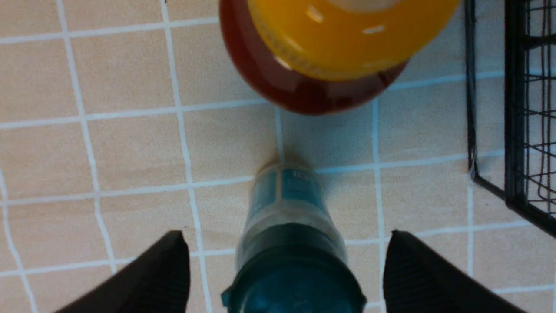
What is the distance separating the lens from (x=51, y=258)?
21.3cm

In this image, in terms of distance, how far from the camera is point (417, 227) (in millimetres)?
212

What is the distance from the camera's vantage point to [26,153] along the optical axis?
7.96 inches

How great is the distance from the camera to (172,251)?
0.10 m

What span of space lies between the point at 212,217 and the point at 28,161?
98 millimetres

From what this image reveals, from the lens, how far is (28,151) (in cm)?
20.2

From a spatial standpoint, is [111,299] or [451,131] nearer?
[111,299]

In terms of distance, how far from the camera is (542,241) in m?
0.21

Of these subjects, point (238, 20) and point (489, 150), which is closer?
point (238, 20)

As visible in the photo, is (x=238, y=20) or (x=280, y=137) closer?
(x=238, y=20)

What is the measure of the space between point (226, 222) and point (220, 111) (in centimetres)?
6.0

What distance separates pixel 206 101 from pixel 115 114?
0.05m

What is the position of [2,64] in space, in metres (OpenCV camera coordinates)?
(-0.137, -0.048, 0.194)

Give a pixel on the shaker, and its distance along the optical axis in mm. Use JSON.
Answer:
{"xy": [289, 226], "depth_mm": 123}

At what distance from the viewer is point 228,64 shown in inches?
7.65

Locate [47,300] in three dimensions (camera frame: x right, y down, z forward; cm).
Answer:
(-12.9, 7.7, 21.8)

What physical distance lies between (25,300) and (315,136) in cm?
18.4

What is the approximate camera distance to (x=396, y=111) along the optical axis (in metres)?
0.20
